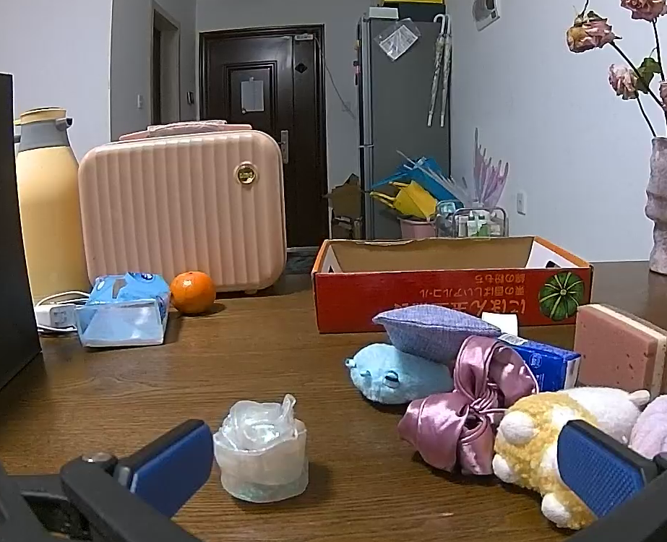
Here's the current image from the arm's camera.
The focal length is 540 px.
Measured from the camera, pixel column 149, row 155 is 0.73m away.
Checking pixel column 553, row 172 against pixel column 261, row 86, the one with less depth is pixel column 553, row 172.
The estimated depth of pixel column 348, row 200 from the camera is 4.67m.
